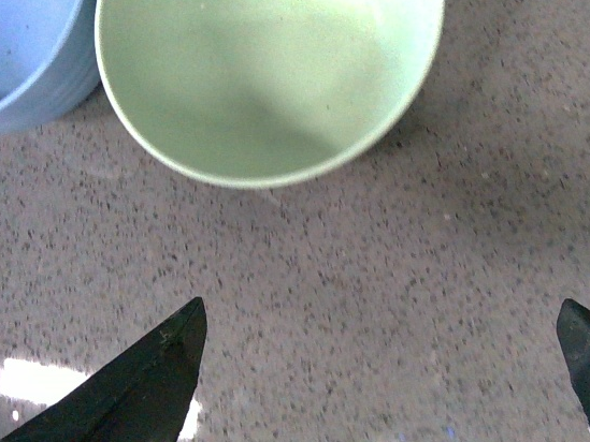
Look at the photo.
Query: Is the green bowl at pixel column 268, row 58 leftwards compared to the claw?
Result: yes
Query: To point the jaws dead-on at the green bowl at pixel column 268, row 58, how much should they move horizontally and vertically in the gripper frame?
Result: left 0.044 m, up 0.029 m
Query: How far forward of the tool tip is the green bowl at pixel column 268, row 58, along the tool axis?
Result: 0.152 m
